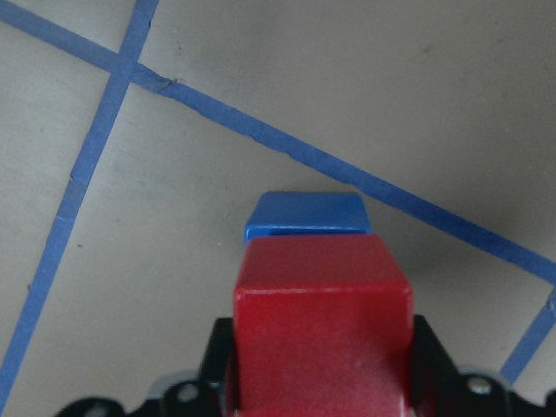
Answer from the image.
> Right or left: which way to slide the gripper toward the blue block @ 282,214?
left
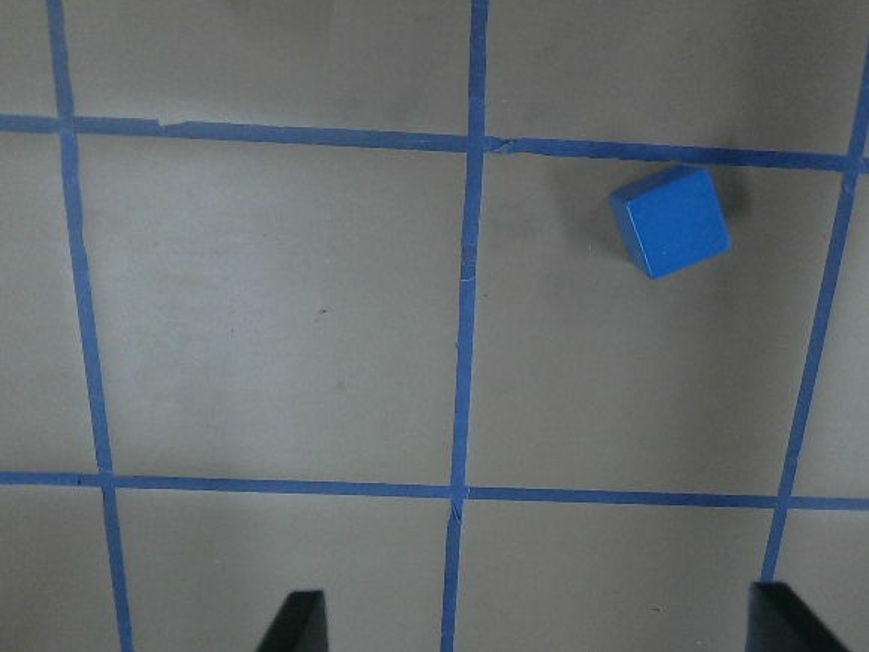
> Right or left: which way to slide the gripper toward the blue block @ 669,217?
right
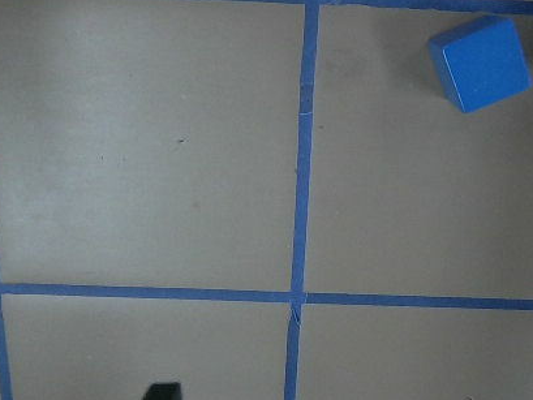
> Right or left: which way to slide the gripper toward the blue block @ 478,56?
right
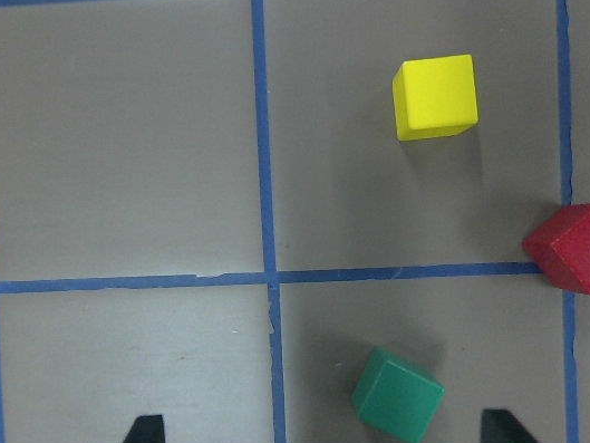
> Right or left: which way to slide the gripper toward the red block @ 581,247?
right
